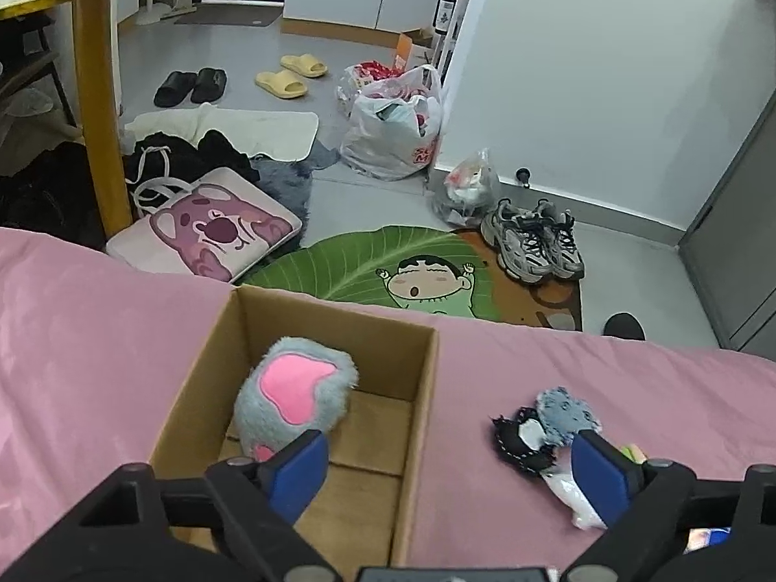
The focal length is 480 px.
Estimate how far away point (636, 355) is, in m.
0.506
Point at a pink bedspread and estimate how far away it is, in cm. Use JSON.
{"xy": [65, 359], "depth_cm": 32.8}
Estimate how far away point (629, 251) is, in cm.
148.1
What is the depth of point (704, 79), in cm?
111.5
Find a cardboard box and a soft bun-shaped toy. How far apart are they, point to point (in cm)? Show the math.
Cardboard box: pixel (360, 518), depth ≈ 32.5 cm
Soft bun-shaped toy: pixel (299, 388), depth ≈ 30.3 cm
Difference across the image ≈ 10.3 cm
Depth difference = 32.5 - 30.3 = 2.2 cm
Straight-line distance = √(difference across the image² + depth difference²) = √(10.3² + 2.2²) = 10.5 cm
